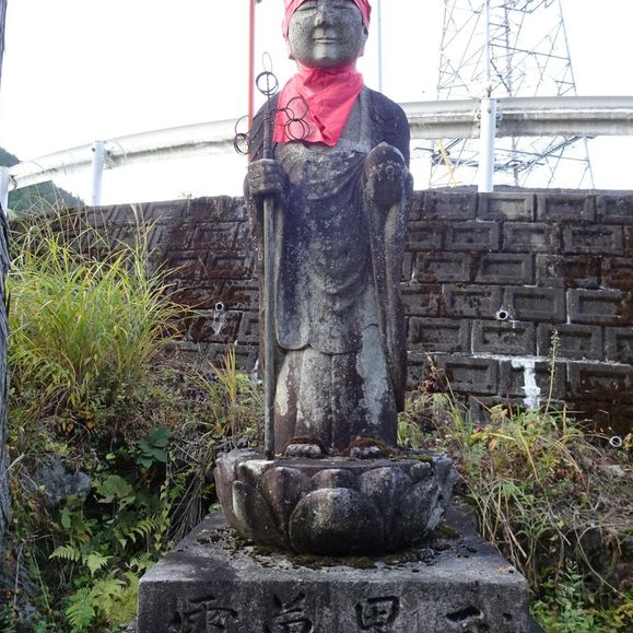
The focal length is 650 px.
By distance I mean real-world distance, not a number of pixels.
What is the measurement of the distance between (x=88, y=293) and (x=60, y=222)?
256 cm

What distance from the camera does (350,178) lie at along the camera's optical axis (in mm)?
2978

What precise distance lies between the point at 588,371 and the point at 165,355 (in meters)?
3.55

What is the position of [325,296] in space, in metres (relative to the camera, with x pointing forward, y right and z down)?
(2.92, 0.04, -0.09)

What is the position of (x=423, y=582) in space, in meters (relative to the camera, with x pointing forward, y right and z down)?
(2.03, 0.34, 0.83)

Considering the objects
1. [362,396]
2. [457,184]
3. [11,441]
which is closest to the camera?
[362,396]

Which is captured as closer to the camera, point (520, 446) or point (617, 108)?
point (520, 446)

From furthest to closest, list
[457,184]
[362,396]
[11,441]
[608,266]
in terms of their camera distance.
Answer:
[457,184] → [608,266] → [11,441] → [362,396]

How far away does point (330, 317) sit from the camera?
9.50ft

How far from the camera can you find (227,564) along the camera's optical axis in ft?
7.21

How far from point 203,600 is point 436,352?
3.76 metres

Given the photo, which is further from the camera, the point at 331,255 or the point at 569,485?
the point at 569,485

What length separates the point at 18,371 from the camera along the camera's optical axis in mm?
4222

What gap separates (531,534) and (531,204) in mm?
3158

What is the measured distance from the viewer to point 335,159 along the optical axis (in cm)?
300

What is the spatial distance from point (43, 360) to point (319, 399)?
228 cm

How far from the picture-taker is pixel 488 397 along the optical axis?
5.28 meters

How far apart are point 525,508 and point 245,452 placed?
1926 mm

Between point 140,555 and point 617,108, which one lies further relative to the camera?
point 617,108

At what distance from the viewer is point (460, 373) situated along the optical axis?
5.39m

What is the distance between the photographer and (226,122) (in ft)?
23.1

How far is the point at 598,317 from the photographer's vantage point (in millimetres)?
5345

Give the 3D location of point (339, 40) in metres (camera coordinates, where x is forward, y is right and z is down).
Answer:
(3.03, 0.11, -1.29)
